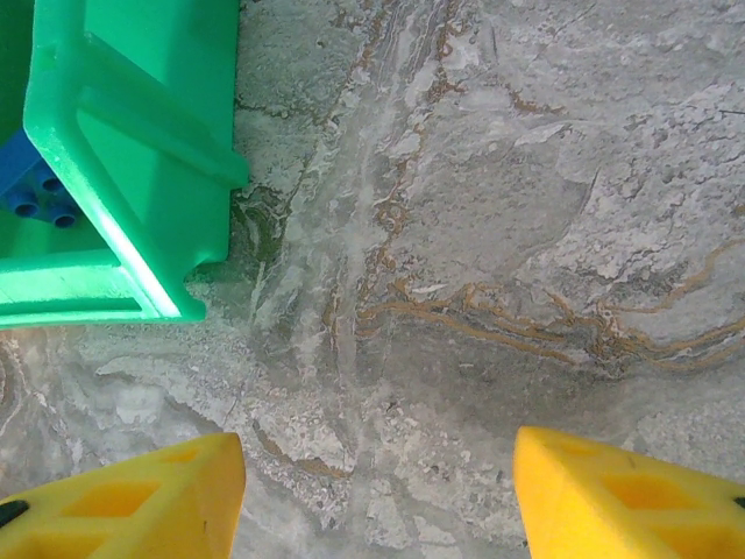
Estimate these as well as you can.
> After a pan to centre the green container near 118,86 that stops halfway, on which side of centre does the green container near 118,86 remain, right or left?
left
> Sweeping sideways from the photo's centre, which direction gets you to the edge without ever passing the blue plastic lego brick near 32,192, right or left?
right
